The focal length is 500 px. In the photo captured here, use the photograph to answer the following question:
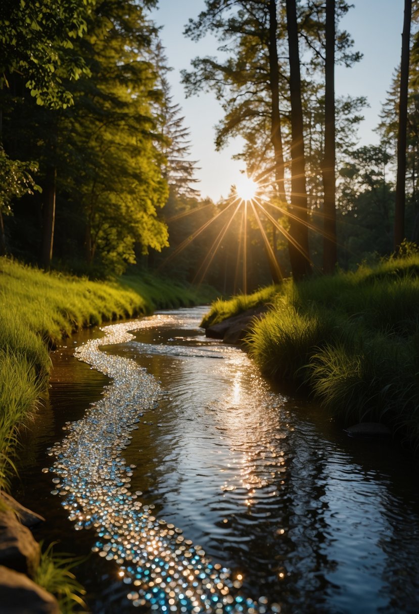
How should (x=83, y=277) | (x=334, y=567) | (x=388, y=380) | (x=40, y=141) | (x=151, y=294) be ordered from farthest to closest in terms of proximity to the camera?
(x=151, y=294) → (x=83, y=277) → (x=40, y=141) → (x=388, y=380) → (x=334, y=567)

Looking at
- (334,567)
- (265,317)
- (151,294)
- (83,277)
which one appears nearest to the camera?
(334,567)

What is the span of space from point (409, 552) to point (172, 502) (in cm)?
145

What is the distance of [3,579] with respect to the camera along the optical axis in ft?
6.08

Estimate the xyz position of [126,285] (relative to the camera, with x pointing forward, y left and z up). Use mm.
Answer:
(25594, 4278, 1109)

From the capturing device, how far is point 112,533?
9.33 feet

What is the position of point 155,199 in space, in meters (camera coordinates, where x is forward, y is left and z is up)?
(22.09, 2.39, 4.79)

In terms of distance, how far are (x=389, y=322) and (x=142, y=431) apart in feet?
15.9

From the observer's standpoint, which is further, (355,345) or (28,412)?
(355,345)

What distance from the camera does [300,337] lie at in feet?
24.7

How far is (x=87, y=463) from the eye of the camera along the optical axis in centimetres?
389

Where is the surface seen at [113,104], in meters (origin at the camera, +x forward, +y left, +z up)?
(18.53, 3.57, 7.58)

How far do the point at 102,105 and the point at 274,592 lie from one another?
18891mm

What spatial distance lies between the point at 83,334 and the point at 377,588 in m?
11.0

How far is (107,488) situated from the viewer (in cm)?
346

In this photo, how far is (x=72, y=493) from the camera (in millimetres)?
3344

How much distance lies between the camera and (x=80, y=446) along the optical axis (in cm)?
429

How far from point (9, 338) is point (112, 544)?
4.23 m

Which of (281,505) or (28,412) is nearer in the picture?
(281,505)

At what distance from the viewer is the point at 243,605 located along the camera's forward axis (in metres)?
2.26

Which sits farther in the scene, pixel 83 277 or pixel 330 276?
pixel 83 277

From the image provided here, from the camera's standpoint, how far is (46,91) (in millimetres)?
7902

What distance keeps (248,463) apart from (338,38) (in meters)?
15.3
